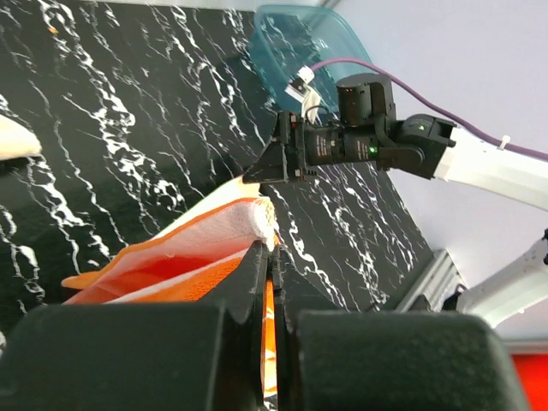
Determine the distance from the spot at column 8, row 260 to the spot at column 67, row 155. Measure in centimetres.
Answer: approx. 14.2cm
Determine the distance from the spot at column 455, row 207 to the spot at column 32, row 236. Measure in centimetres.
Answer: approx. 88.9cm
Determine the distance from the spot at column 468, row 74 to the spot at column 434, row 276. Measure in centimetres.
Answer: approx. 47.9cm
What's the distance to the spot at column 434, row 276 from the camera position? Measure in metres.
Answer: approx. 0.834m
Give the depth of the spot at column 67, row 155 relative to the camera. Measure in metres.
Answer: approx. 0.416m
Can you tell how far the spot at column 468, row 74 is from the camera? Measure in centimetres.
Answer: approx. 73.7cm
